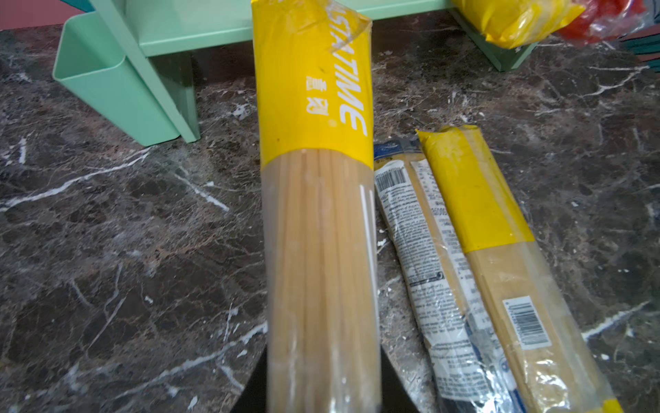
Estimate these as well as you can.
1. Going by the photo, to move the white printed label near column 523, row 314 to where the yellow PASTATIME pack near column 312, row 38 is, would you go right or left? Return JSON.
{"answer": "left"}
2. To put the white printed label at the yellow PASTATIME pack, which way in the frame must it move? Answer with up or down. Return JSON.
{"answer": "up"}
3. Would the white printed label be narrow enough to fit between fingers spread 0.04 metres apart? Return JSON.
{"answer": true}
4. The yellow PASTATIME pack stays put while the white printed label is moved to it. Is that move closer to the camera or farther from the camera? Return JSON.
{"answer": "closer"}
